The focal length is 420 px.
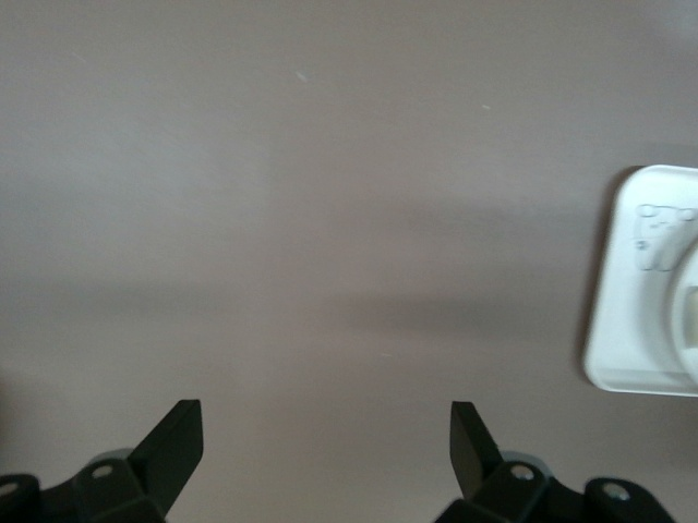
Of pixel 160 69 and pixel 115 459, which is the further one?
pixel 160 69

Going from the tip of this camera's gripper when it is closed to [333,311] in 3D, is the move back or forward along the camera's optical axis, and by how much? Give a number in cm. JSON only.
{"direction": "forward", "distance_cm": 22.1}

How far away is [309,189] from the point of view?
1.199 feet

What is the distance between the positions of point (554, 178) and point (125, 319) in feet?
1.328

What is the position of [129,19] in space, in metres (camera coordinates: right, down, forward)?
(-0.177, -0.196, 0.331)

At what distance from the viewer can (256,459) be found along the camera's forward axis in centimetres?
40.2

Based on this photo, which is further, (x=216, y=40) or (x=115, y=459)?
(x=216, y=40)

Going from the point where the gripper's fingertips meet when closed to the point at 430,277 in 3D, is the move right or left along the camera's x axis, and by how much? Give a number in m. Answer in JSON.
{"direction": "right", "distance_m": 0.082}

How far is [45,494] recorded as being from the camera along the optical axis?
0.335 ft

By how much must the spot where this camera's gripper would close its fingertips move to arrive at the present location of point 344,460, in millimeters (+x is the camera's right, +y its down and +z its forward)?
(2, 127, 245)

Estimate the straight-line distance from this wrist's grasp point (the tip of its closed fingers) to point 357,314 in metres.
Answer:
0.224

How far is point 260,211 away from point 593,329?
0.336 metres

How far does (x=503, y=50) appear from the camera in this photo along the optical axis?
1.183ft

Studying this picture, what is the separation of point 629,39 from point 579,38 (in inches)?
1.82

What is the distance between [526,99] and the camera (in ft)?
1.211

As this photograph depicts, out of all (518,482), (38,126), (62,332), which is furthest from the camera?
(62,332)

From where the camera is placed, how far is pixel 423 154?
1.211 feet

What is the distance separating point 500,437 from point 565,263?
18.4 cm

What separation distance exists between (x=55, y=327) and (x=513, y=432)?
43.9 centimetres

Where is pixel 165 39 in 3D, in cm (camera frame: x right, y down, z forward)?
(-15.0, -18.2, 33.6)

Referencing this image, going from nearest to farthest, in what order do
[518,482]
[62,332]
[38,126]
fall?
[518,482] < [38,126] < [62,332]

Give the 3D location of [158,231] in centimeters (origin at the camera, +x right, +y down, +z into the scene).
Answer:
(-16.6, -3.0, 36.1)

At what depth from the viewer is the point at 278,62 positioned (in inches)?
13.63

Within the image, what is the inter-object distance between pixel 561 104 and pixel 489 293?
0.181 metres

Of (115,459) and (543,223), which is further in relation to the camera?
(543,223)

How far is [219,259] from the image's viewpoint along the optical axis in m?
0.369

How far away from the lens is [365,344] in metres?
0.393
